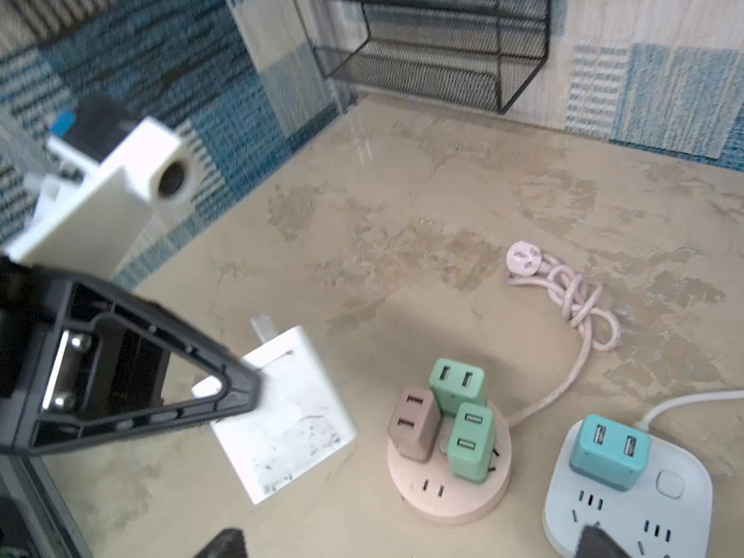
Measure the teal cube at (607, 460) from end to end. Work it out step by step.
True size: about 4.2 cm
Endpoints: (600, 483), (621, 424)
Size in pixels = sqrt((621 - 600)^2 + (483 - 424)^2) = 63 px
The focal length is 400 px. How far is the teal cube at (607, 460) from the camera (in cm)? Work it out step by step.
Depth = focal length * true size / size in pixels = 400 * 4.2 / 63 = 26.7 cm
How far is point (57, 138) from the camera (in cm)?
17.8
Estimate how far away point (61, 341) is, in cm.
15.0
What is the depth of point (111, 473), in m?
0.40
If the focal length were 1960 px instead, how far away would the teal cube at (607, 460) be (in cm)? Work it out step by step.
Depth = focal length * true size / size in pixels = 1960 * 4.2 / 63 = 130.7 cm
